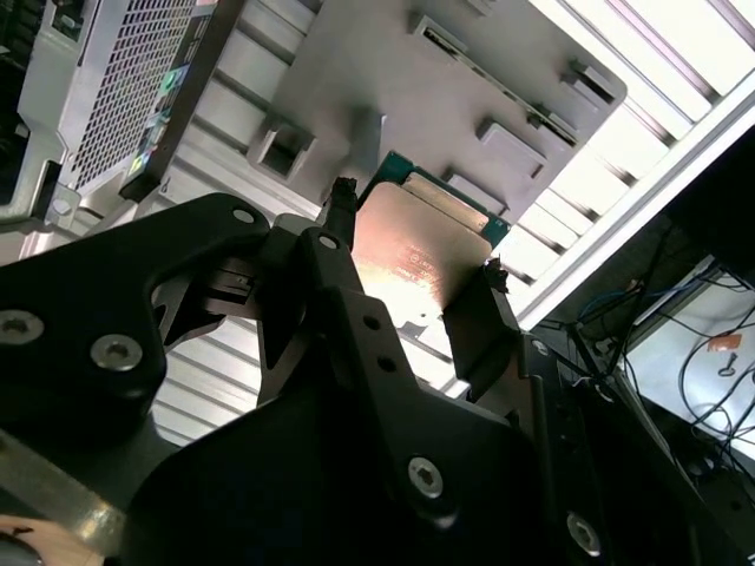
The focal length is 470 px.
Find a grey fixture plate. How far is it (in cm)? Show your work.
Pixel: (362, 58)
Opposite edges: (278, 87), (605, 119)
Size in pixels = √((605 - 278)² + (119 - 87)²) = 329 px
Actual size ≈ 24.7 cm
Depth = focal length × actual size / size in pixels = 470 × 24.7 / 329 = 35.3 cm
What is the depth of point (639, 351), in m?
1.386
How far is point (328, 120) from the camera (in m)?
0.357
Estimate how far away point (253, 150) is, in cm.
37.1
